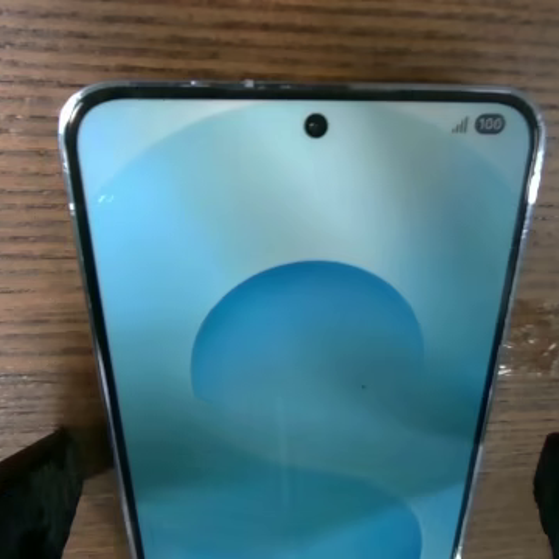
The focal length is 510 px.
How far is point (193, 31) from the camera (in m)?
0.072
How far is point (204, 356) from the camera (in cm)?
8.3
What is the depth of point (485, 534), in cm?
12.6
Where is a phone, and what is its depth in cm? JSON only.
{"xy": [300, 215], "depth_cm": 7.5}
